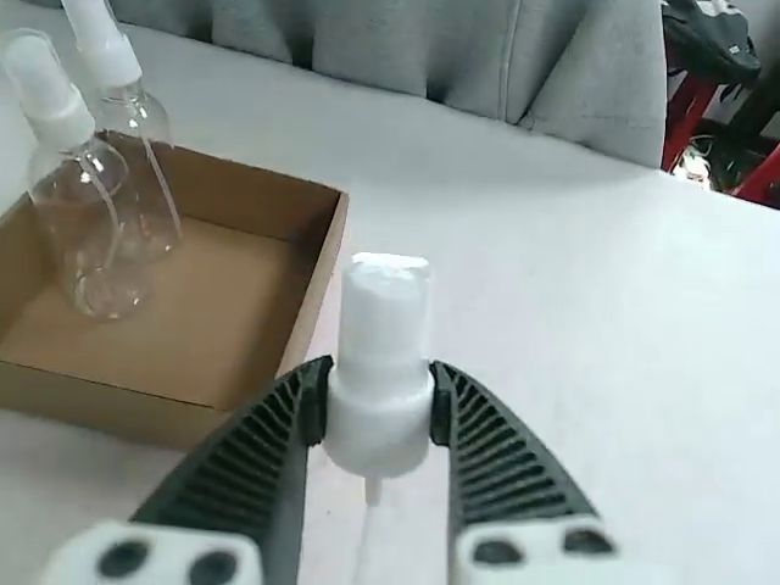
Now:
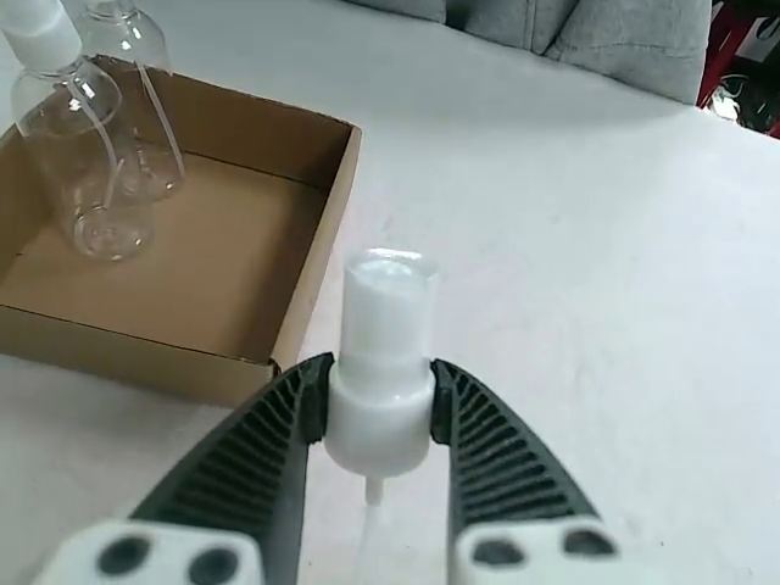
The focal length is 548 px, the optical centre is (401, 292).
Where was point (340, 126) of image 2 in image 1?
[329, 191]
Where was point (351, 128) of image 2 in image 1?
[339, 194]
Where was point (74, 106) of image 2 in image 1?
[85, 179]
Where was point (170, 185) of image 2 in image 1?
[168, 247]
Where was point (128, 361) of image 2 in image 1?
[125, 415]
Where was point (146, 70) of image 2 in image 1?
[151, 144]
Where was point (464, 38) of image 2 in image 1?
[443, 110]
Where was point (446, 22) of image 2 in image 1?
[426, 96]
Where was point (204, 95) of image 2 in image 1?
[203, 165]
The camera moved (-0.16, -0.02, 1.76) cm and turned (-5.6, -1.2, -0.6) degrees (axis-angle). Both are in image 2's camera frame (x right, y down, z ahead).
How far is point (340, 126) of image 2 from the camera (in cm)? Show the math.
In image 1: (329, 191)
Lens distortion: small
Without the rotation = (329, 191) rotated by (5.6, 1.2, 0.6) degrees = (340, 134)
Shift in y = 134 - 126 = 8 px, too small to triangulate
Estimated depth ~ 29.8 cm
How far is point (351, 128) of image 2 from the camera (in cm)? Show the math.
In image 1: (339, 194)
Lens distortion: small
Without the rotation = (339, 194) rotated by (5.6, 1.2, 0.6) degrees = (351, 137)
Shift in y = 137 - 128 = 9 px, too small to triangulate
Estimated depth ~ 29.6 cm
